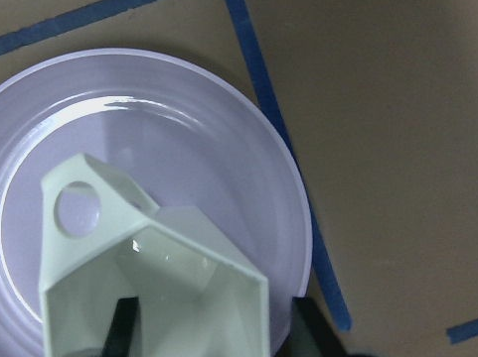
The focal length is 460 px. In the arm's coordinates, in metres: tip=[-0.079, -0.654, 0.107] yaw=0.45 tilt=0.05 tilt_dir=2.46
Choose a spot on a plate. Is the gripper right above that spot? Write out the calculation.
Plate: at (149, 113)
Going straight down, the gripper lands at: (210, 242)
Gap right in the image ~ -0.032 m
Gap up in the image ~ 0.073 m
Image right, in the arm's axes = (cos(yaw), sin(yaw)) = (cos(0.45), sin(0.45)) = (0.900, 0.435)
Image up, in the arm's axes = (-sin(yaw), cos(yaw)) = (-0.435, 0.900)
Move = gap right * image right + gap up * image up = -0.032 * (0.900, 0.435) + 0.073 * (-0.435, 0.900) = (-0.061, 0.052) m
Target = tip + move = (-0.079, -0.654) + (-0.061, 0.052) = (-0.140, -0.602) m
Distance to move = sqrt((-0.061)**2 + 0.052**2) = 0.080 m
Lined up (within 0.02 m)? 0.080 >= 0.02, so no
